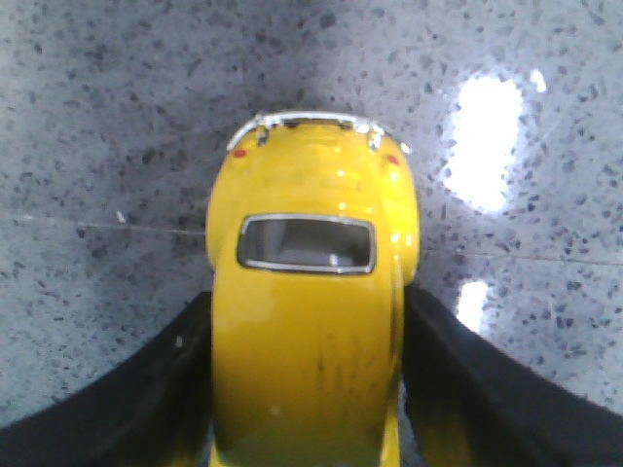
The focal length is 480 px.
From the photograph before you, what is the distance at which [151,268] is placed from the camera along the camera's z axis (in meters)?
0.13

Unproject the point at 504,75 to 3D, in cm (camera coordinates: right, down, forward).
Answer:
(4.3, -3.1, 10.7)

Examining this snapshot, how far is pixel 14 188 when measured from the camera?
0.12 meters

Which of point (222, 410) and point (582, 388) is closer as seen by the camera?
point (222, 410)

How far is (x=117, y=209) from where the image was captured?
0.407ft

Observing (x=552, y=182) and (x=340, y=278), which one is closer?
(x=340, y=278)

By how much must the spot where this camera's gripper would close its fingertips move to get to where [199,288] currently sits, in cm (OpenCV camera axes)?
(-3.0, -1.3, 1.2)

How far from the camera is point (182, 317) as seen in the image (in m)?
0.10

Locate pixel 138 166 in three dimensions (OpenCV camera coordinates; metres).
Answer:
(-0.043, -0.012, 0.121)

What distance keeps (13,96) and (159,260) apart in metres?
0.05

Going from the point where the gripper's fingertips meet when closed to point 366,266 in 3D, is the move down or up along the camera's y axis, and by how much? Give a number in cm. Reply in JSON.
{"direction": "up", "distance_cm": 2.3}

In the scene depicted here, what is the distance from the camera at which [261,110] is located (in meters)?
0.11

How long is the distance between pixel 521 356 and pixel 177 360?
0.295 ft

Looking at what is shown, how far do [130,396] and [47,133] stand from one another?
81 mm

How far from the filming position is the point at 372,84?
110 millimetres

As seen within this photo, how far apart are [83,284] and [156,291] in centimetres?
2.0

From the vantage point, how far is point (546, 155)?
4.37 inches

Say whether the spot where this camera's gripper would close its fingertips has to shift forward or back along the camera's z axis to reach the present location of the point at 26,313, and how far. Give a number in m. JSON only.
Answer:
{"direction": "forward", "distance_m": 0.019}

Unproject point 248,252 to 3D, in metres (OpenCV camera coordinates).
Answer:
(-0.012, 0.007, 0.090)

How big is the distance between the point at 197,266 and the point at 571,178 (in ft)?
0.31

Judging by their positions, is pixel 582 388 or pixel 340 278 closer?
pixel 340 278

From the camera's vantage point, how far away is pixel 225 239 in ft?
0.31

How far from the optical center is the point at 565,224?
11.5 cm

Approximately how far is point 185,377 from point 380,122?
69 millimetres

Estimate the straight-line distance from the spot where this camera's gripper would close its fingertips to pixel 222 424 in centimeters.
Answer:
3.1
